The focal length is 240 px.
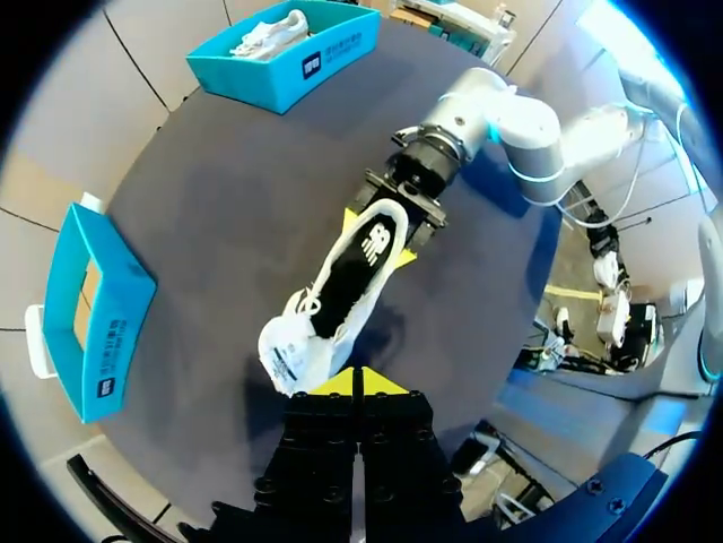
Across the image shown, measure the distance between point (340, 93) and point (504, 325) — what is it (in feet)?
1.868

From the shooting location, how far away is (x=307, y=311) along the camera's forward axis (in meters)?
0.261

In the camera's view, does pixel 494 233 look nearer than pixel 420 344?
No

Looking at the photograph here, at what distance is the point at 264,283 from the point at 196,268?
0.445 feet

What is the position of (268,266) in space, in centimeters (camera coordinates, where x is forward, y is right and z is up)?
(35.1, -14.1, 1.6)

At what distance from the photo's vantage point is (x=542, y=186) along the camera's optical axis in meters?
0.265

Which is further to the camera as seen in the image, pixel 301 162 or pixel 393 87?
pixel 393 87

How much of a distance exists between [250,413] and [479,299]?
43.4 cm

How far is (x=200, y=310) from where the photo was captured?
33.2 cm

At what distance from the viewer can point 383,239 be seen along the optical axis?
1.075ft

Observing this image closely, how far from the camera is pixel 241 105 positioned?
1.243 feet

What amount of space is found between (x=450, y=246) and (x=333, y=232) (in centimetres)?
19.3

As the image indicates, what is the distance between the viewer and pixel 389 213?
26.2 centimetres

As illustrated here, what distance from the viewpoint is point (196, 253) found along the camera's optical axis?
341mm

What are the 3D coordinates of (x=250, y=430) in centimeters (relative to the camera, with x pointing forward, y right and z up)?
(31.6, -18.7, -26.2)

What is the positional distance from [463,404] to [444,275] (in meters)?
0.233

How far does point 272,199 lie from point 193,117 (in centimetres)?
35.5

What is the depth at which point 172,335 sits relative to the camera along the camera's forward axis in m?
0.321

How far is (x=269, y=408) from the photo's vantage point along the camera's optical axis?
325 millimetres

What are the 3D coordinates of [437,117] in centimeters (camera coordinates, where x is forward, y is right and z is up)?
(26.7, 10.9, 22.3)

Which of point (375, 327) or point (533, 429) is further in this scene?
point (533, 429)
